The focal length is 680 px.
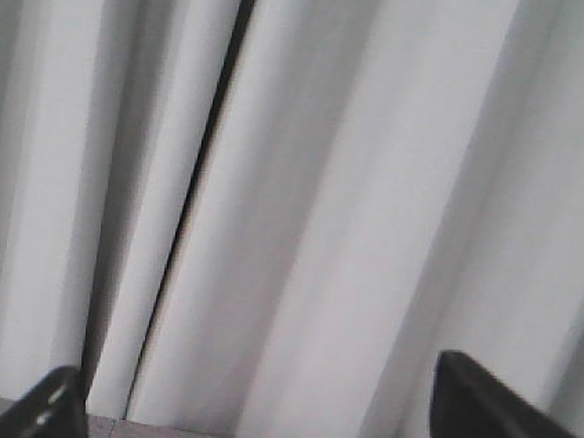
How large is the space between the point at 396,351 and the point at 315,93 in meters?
0.261

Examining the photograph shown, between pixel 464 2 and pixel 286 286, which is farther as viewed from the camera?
pixel 286 286

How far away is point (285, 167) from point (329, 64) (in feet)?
0.328

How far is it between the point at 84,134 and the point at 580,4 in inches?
17.17

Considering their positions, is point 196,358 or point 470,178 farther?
point 196,358

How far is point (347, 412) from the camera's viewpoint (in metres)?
0.692

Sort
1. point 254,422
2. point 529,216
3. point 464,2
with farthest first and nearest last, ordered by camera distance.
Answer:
point 254,422, point 529,216, point 464,2

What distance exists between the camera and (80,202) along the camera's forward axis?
591mm

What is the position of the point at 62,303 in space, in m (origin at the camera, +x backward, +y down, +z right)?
(-0.625, 0.079, -0.214)

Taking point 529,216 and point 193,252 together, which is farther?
point 529,216

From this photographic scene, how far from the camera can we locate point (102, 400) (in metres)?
0.672

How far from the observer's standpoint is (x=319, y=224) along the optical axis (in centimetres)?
65.2

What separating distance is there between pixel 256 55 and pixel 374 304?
10.16 inches

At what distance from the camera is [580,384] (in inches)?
28.83

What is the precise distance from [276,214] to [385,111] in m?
0.138

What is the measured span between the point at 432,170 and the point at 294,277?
17.1 cm

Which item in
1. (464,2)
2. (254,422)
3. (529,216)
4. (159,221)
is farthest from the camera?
(254,422)

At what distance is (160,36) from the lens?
0.575 metres

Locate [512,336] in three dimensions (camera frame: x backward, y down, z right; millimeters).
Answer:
(-691, 117, 219)

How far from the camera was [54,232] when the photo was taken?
1.984ft

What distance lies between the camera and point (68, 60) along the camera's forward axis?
555 millimetres

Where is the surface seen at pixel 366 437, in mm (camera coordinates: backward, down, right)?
(-708, 225, 76)

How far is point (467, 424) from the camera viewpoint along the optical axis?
97mm
